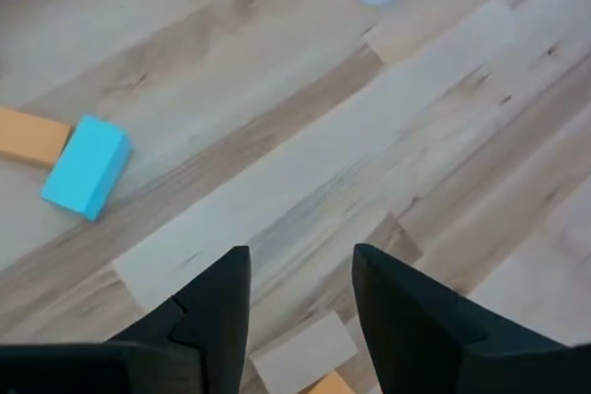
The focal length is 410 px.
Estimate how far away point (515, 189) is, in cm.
33.6
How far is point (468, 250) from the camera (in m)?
0.317
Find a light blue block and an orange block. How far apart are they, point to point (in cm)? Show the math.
Light blue block: pixel (89, 167), depth ≈ 25.9 cm
Orange block: pixel (24, 137), depth ≈ 27.2 cm
Difference in the image plane ≈ 5.3 cm
Depth difference = 27.2 − 25.9 = 1.3 cm
Distance = √(difference in the image plane² + depth difference²) = √(5.3² + 1.3²) = 5.5 cm
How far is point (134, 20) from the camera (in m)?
0.323
